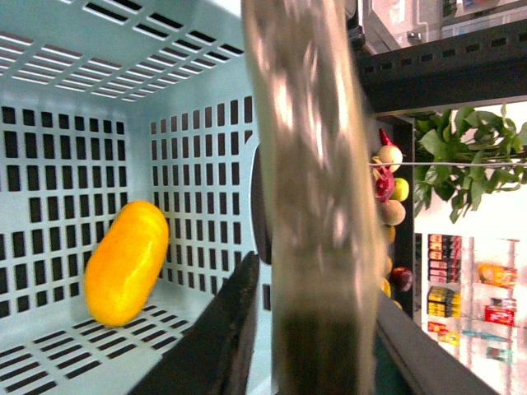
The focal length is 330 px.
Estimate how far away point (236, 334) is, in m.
0.069
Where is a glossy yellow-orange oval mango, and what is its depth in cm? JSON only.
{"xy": [126, 262], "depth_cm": 29.1}
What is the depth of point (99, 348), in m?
0.266
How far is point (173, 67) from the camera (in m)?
0.264
